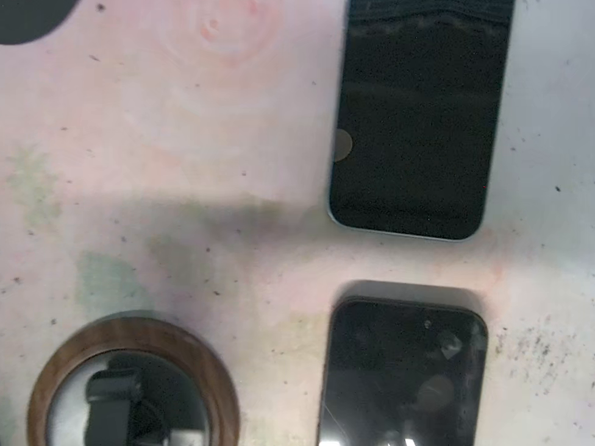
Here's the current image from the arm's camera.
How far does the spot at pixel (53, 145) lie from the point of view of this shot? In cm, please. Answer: About 18.8 centimeters.
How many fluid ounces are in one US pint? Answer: There are 16 US fluid ounces in one US pint.
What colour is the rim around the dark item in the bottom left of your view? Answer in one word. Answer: Brown
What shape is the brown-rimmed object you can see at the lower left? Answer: Round, like a disc
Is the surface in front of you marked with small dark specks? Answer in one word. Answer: Yes
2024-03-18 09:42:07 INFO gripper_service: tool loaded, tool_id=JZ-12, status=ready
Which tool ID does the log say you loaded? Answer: JZ-12
